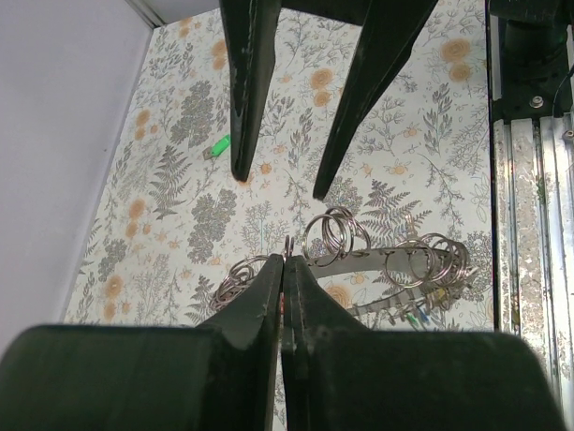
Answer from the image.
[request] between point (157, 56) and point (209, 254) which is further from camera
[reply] Point (157, 56).
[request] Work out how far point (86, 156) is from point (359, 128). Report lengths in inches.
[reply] 22 in.
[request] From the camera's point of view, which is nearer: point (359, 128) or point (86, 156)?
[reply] Point (359, 128).
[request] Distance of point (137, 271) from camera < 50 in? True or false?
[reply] True.
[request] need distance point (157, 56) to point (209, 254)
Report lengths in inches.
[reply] 21 in.
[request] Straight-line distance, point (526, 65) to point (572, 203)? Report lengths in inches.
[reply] 7 in.
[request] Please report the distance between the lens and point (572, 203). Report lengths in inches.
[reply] 15 in.
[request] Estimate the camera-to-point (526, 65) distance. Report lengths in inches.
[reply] 17 in.
